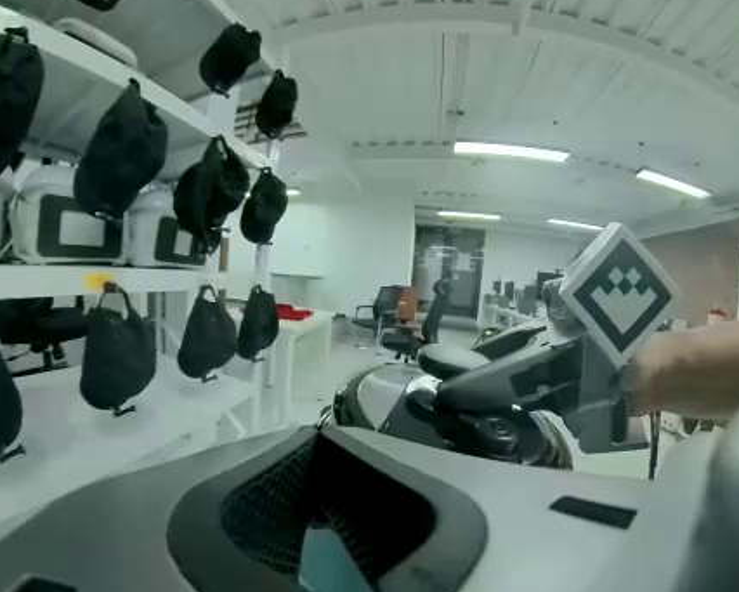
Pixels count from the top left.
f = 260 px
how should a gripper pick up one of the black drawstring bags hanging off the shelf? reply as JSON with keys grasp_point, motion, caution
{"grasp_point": "the gathered neck or loop at the top of the bag", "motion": "close gently, lift up to take the weight, then ease it off whatever it hangs from", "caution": "fabric is soft and may swing, so move slowly and avoid hitting neighbouring bags"}
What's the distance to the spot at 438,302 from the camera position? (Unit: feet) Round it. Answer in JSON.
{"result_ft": 9}
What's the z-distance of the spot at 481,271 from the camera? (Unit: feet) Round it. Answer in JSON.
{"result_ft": 16}
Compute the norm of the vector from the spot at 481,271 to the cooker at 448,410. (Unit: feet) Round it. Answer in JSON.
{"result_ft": 17}
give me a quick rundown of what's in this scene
It's a bright white indoor workspace with shelving on the left, where rows of black bags hang and white rounded appliances sit on a shelf. On the right there's a grey device with a diamond-shaped black-and-white marker, with part of someone's arm next to it. Office chairs, desks and a dark doorway are visible further back under ceiling strip lights.
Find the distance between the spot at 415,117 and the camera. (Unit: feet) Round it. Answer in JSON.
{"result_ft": 9}
